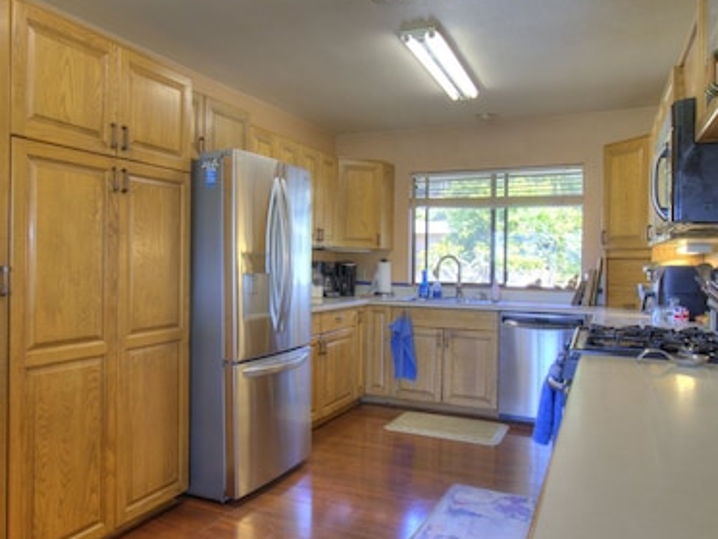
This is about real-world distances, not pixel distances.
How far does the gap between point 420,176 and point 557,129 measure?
3.99 feet

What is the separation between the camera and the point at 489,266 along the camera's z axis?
16.4ft

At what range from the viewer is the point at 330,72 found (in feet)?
12.0

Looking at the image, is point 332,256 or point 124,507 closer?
point 124,507

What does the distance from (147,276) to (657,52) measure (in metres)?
3.05

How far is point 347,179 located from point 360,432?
2.18 meters

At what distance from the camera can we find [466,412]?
4305 millimetres

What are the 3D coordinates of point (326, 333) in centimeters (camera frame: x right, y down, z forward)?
(-24, 46, 392)

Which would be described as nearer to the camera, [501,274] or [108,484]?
[108,484]

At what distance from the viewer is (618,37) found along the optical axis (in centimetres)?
309

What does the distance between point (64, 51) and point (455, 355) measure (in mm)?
3286

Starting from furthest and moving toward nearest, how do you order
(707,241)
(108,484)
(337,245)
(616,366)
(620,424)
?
(337,245)
(707,241)
(108,484)
(616,366)
(620,424)

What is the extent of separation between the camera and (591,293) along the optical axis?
4407 mm

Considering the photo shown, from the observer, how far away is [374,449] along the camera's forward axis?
349cm

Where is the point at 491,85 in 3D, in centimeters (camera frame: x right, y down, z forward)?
(90, -126, 391)

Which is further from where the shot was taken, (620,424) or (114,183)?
(114,183)

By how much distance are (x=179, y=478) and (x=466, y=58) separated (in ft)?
9.28

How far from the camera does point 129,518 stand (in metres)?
2.29

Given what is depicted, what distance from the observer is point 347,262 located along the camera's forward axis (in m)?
5.26

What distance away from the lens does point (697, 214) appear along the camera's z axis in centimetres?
182

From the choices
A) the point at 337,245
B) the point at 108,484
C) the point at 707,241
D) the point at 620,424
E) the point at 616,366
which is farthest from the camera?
the point at 337,245

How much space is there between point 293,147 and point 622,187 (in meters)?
2.36

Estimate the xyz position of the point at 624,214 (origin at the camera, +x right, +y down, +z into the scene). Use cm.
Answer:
(188, -39, 407)
